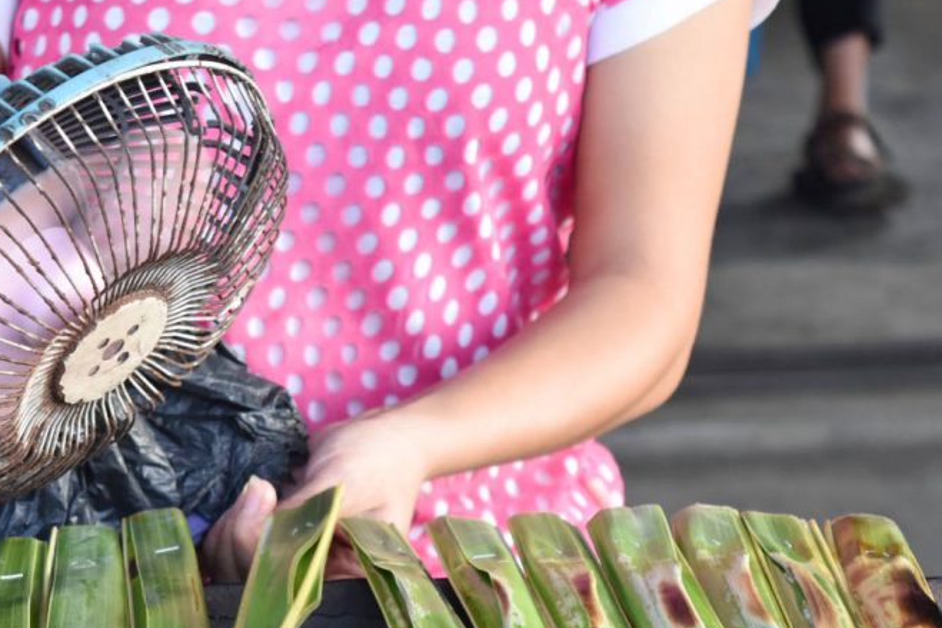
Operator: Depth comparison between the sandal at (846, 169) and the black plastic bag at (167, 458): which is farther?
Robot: sandal
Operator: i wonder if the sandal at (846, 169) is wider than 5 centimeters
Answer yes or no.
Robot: yes
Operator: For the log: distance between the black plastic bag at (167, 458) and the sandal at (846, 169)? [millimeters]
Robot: 1541
